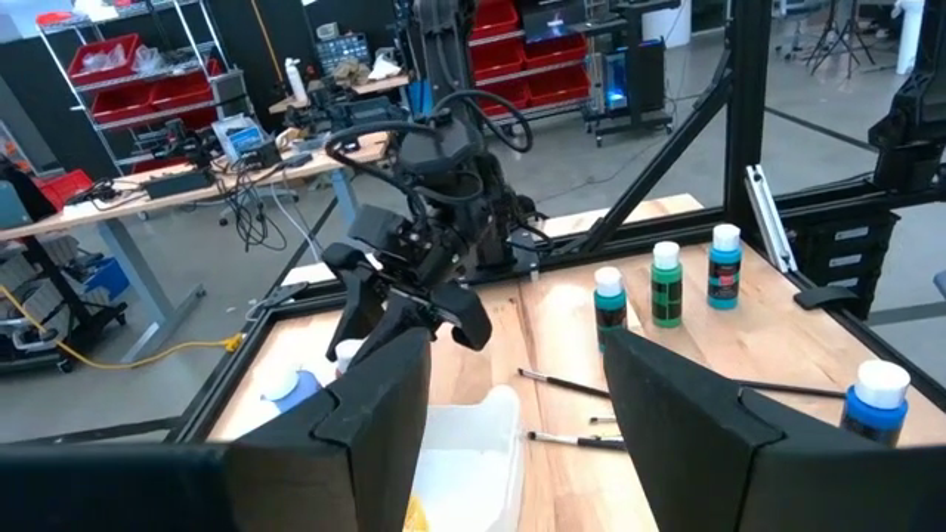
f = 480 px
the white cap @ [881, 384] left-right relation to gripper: Right
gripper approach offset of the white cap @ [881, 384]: 17.8 cm
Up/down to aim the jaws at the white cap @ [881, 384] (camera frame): Down
